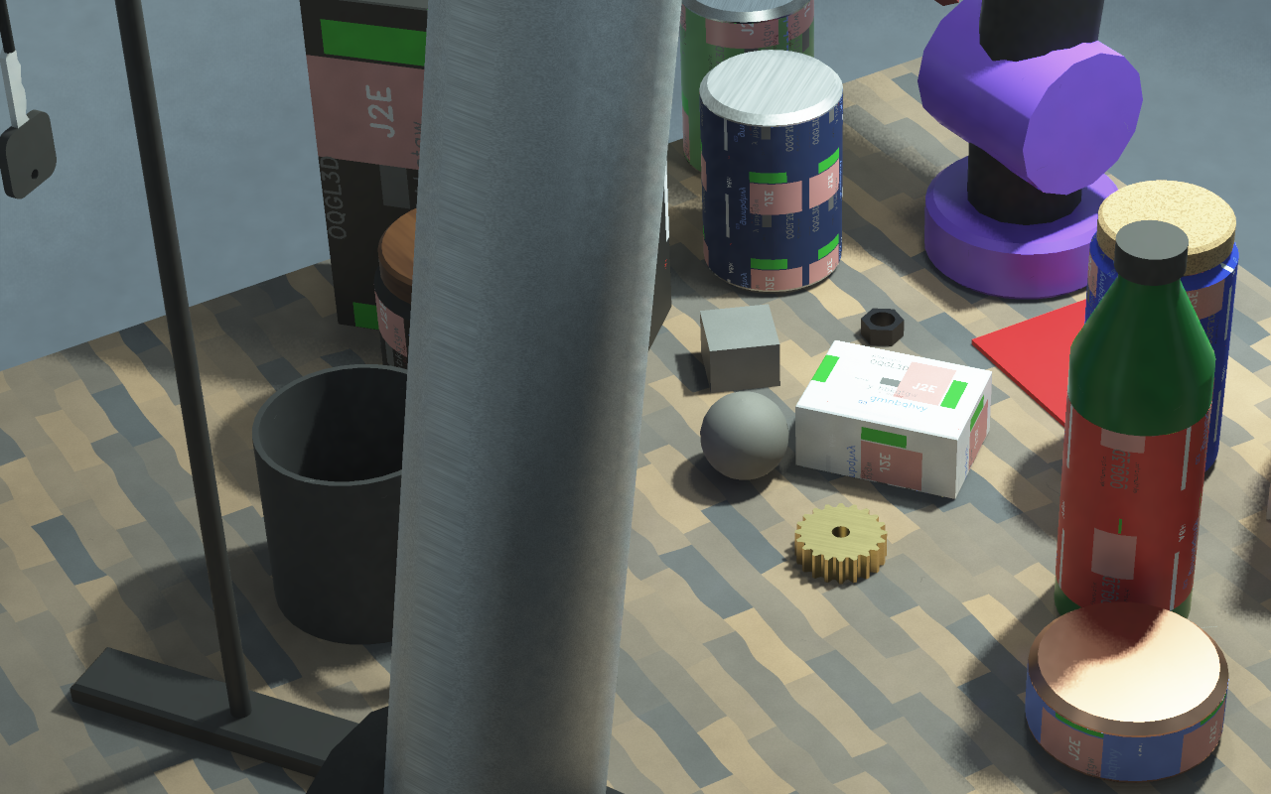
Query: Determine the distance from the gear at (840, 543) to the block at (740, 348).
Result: Around 0.15 m.
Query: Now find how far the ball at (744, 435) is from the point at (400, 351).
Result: Around 0.17 m.
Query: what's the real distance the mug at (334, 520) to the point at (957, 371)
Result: Around 0.32 m.
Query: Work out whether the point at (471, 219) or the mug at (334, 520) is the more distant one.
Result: The mug at (334, 520).
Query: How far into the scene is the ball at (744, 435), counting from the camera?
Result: Around 1.37 m.
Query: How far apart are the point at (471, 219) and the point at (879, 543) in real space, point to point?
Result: Around 0.51 m.
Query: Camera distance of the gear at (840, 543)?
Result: Around 1.34 m.
